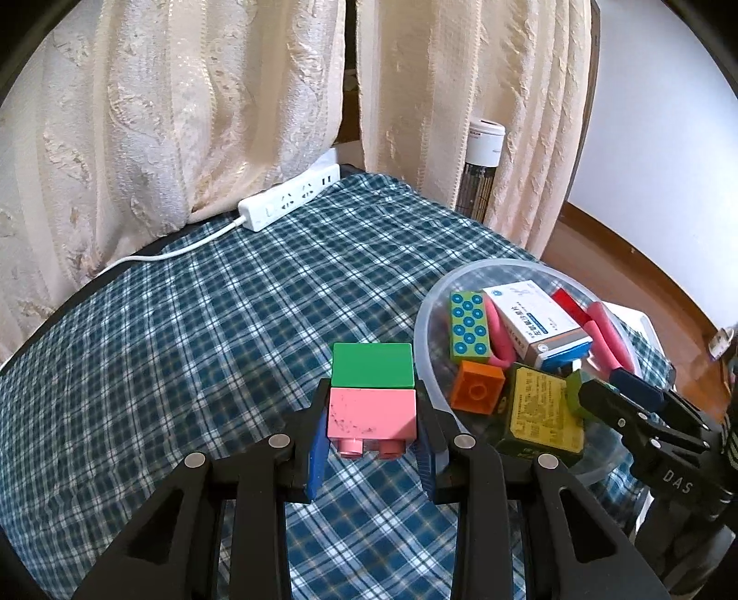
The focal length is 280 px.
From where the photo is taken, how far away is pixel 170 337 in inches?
9.51

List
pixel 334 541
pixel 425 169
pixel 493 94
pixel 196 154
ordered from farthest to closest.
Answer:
pixel 493 94
pixel 425 169
pixel 196 154
pixel 334 541

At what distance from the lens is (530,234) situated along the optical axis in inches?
49.34

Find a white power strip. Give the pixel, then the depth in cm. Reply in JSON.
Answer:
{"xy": [288, 199], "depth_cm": 38.3}

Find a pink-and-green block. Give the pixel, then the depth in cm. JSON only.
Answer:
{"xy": [372, 399], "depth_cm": 10.0}

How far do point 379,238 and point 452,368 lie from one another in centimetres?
19.4

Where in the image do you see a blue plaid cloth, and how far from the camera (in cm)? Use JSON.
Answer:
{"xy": [208, 323], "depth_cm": 25.4}

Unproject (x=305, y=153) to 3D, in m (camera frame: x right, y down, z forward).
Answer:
(-0.090, -0.221, 0.344)

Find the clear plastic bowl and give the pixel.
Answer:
[427,342]

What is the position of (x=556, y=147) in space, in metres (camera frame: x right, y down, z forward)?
(0.818, -0.724, 0.885)

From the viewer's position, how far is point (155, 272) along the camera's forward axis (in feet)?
1.033

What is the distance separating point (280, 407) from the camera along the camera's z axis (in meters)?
0.200

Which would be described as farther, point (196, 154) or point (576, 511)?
point (196, 154)

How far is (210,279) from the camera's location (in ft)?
0.983

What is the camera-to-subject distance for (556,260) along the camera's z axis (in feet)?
5.123

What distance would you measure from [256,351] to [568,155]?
142.0 cm

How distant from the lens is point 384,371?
0.349ft

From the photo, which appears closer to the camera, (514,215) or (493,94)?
(493,94)

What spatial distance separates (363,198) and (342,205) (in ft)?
0.125

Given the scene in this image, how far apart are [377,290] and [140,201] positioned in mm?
346

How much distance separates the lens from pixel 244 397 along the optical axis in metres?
0.202
